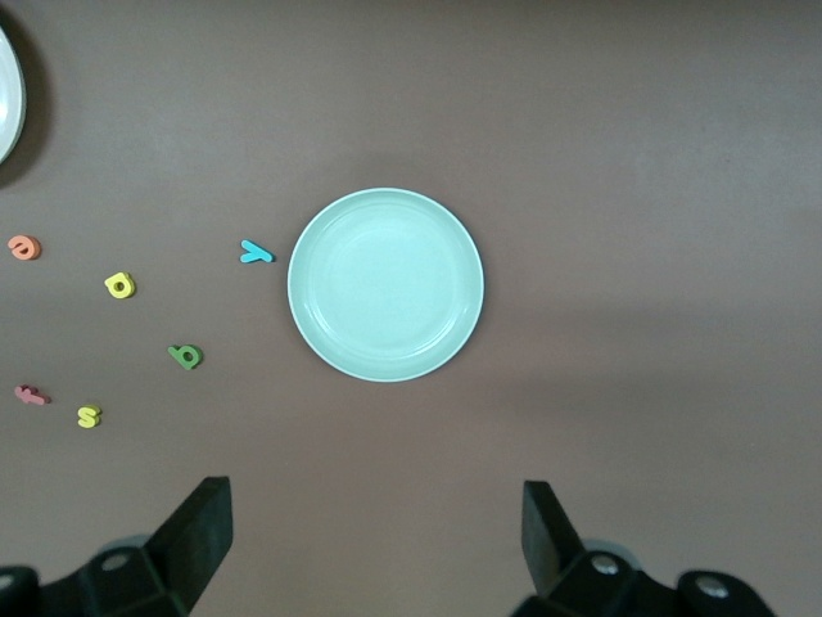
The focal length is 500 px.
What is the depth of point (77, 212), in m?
0.52
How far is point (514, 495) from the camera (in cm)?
57.6
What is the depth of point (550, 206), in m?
0.51
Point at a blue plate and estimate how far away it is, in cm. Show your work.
Position in the image: (387, 286)
Edge pixels: (288, 284), (483, 284)
Size in pixels = 483 - 288 = 195 px
Real size ~ 19.8 cm
Distance from the camera = focal length * real size / size in pixels = 500 * 19.8 / 195 = 50.8 cm
